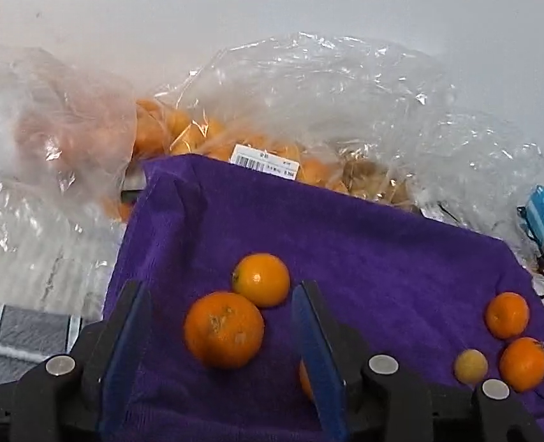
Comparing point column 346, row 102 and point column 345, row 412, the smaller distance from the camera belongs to point column 345, row 412.
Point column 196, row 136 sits 12.7 in from the camera.
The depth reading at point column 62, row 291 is 7.9 in.
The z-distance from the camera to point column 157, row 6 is 13.0 in.
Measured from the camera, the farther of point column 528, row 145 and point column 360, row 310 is point column 528, row 145.
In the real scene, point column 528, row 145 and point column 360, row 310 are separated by 12.4 in, point to point.
